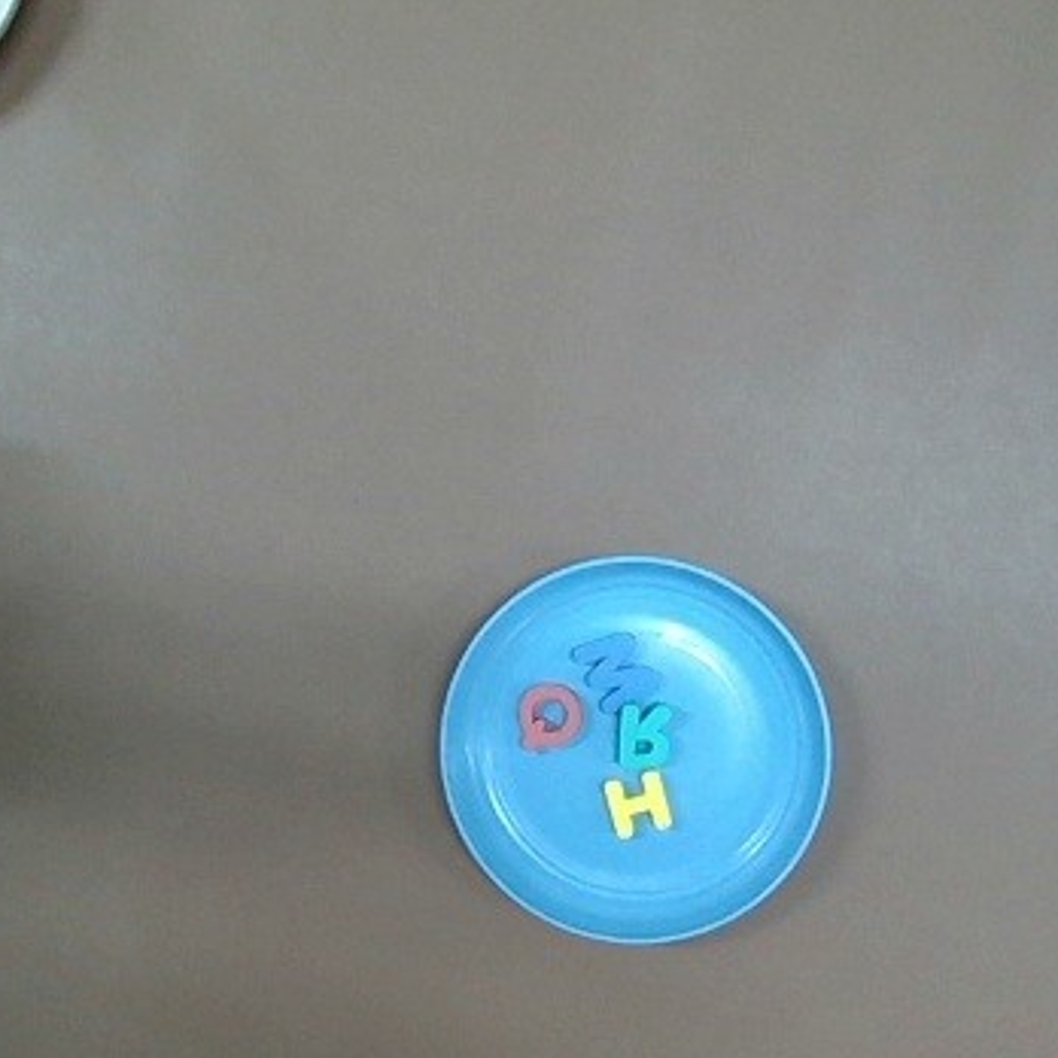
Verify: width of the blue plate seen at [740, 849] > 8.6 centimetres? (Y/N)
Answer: Y
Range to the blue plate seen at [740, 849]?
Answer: 60.8 centimetres
